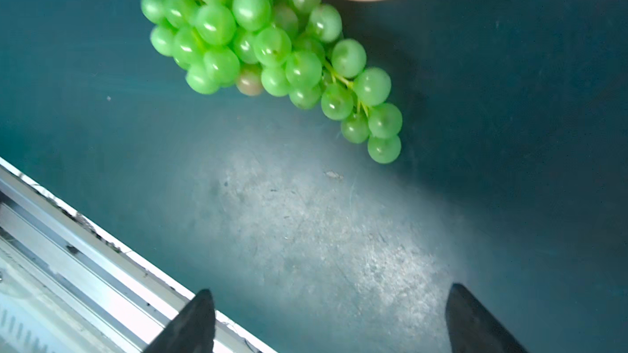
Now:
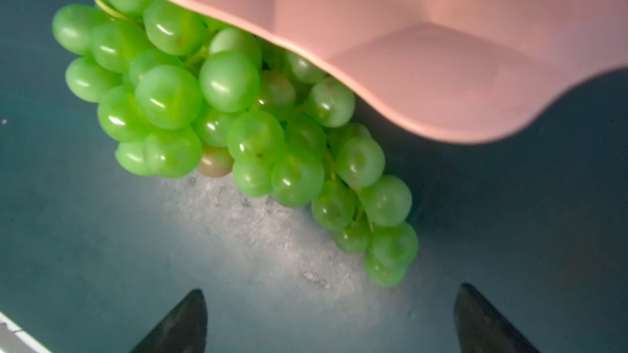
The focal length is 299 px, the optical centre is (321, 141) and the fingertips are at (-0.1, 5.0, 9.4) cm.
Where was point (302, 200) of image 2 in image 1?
[307, 86]
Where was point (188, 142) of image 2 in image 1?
[230, 59]
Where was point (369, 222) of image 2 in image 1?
[364, 109]
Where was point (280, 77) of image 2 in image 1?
[286, 8]
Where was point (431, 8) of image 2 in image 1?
out of view
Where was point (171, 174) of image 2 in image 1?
[222, 80]
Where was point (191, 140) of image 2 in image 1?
[232, 58]
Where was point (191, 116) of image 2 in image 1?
[229, 36]
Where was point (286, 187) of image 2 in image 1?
[296, 75]
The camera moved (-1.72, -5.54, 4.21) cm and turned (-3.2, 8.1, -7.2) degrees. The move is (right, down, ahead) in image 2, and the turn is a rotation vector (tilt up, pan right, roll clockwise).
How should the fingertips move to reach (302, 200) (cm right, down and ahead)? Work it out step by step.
Match in image 1: (307, 86)
Lens distortion: small
With the camera's turn undone = (307, 86) rotated by (3.2, -8.1, 7.2) degrees = (272, 64)
Parallax in y = 64 − 200 = -136 px
Pixels from centre = 64 − 141 = -77 px
Depth = (focal length × move down − pixels from centre × move ahead) / parallax = (299 × (-5.54) − (-77) × 4.21) / (-136) = (-1656.46 − (-324.17)) / (-136) = -1332.29 / (-136) = 9.8 cm
Right of the camera = (x − centre x) × depth / focal length = (302 − 321) × 9.8 / 299 = -0.6 cm
Down from the camera = (y − centre y) × depth / focal length = (200 − 141) × 9.8 / 299 = 1.9 cm
From the fingertips = (right, down, depth) − fingertips = (-0.6, 1.9, 9.8) − (-0.1, 5.0, 9.4) = (-0.5, -3.1, 0.4) cm
Between the fingers? no
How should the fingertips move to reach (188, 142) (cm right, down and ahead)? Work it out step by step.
Match in image 1: (230, 59)
Lens distortion: small
With the camera's turn undone = (230, 59) rotated by (3.2, -8.1, 7.2) degrees = (192, 21)
Parallax in y = 21 − 142 = -121 px
Pixels from centre = 21 − 141 = -120 px
Depth = (focal length × move down − pixels from centre × move ahead) / parallax = (299 × (-5.54) − (-120) × 4.21) / (-121) = (-1656.46 − (-505.2)) / (-121) = -1151.26 / (-121) = 9.5 cm
Right of the camera = (x − centre x) × depth / focal length = (188 − 321) × 9.5 / 299 = -4.2 cm
Down from the camera = (y − centre y) × depth / focal length = (142 − 141) × 9.5 / 299 = 0.0 cm
From the fingertips = (right, down, depth) − fingertips = (-4.2, 0.0, 9.5) − (-0.1, 5.0, 9.4) = (-4.1, -5.0, 0.1) cm
Between the fingers? no
